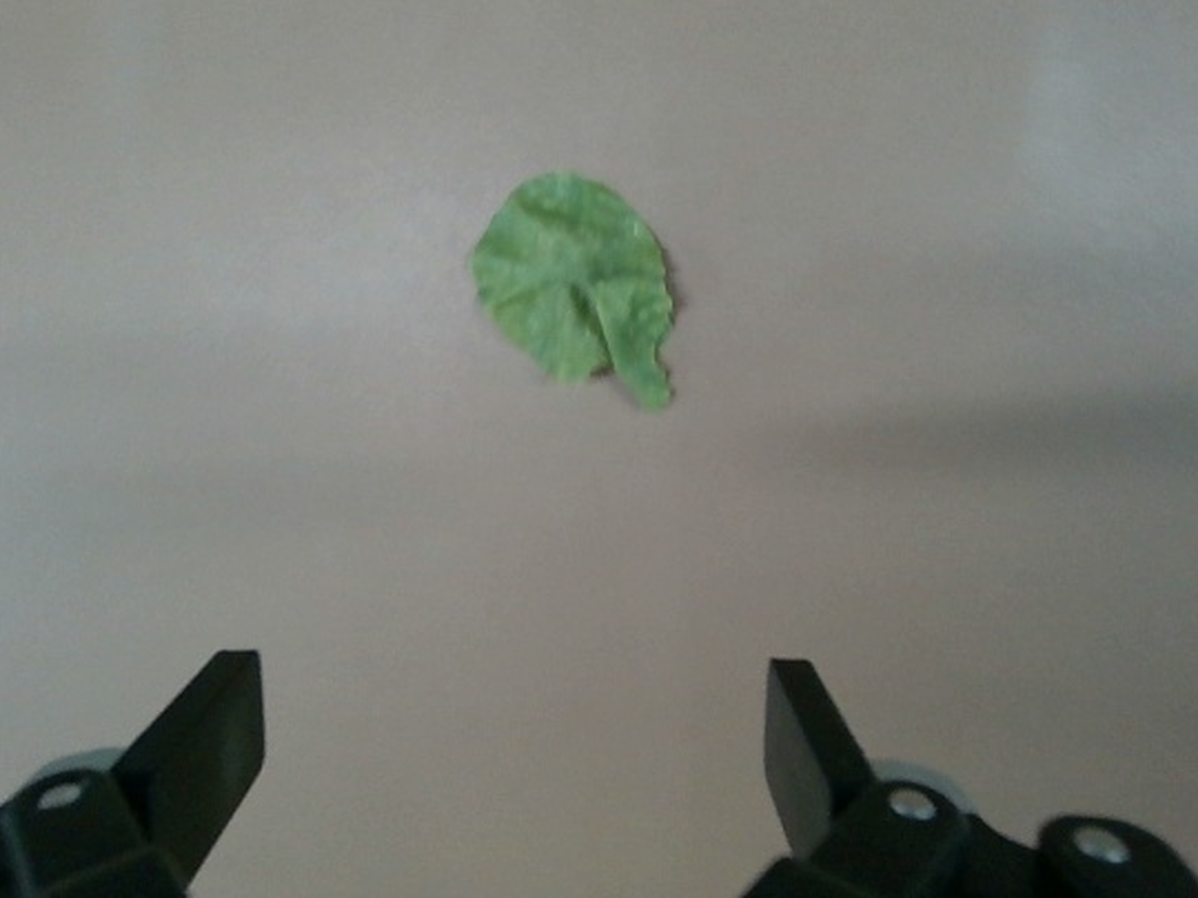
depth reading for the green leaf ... 47.2 cm
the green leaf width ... 11.7 cm
